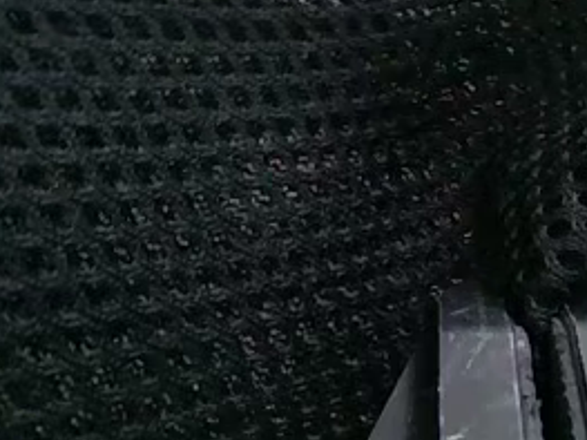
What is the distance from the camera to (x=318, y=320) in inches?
3.89

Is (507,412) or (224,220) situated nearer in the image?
(507,412)

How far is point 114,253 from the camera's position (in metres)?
0.09

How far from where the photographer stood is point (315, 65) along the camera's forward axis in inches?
4.08

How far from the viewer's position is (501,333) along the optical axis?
7.2 cm

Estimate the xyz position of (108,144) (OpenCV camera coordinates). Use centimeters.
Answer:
(-1.8, -0.7, 9.0)

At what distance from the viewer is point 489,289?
0.08 meters

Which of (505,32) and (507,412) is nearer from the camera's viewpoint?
(507,412)

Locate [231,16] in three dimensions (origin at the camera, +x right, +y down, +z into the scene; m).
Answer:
(-0.007, -0.022, 0.099)

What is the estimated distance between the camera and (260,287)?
3.79 inches

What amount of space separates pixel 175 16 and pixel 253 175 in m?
0.02

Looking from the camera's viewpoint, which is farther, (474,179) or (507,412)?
(474,179)

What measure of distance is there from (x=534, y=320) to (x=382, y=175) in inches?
1.45

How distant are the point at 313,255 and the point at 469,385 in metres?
0.04

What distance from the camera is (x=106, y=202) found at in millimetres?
89

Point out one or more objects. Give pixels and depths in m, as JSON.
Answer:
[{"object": "pouch", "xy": [166, 137], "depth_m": 0.093}]

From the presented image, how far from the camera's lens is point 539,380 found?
0.236 ft
